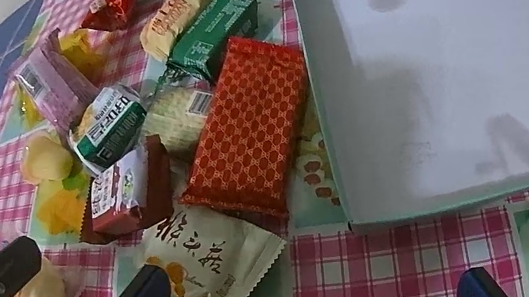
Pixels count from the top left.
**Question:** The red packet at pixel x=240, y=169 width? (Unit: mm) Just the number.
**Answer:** 54

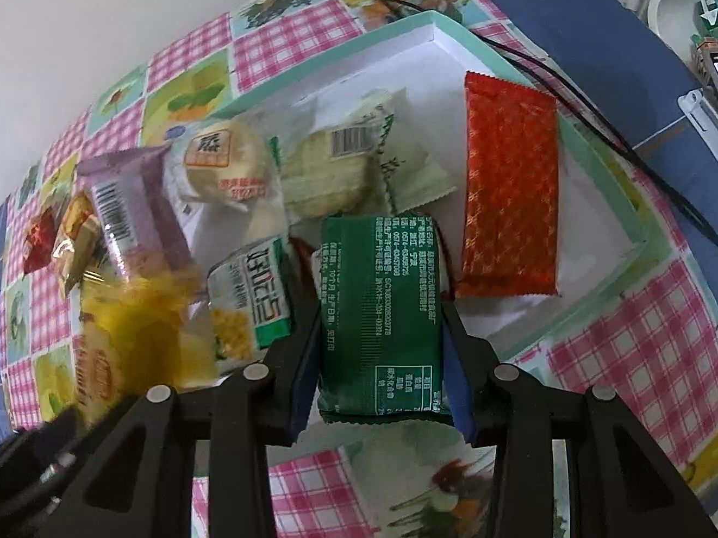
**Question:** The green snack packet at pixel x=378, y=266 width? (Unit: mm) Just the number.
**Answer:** 39

